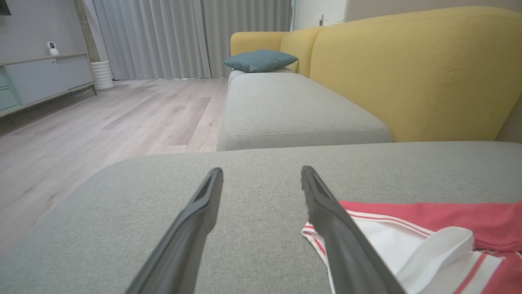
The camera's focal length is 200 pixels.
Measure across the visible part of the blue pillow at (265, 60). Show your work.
Real span ≈ 66.4 cm
Edge pixels: (222, 62), (297, 60)
Apparent span = √((297 - 222)² + (62 - 60)²) = 75 px
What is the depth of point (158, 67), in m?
3.35
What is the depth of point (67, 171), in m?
1.00
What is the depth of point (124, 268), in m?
0.20
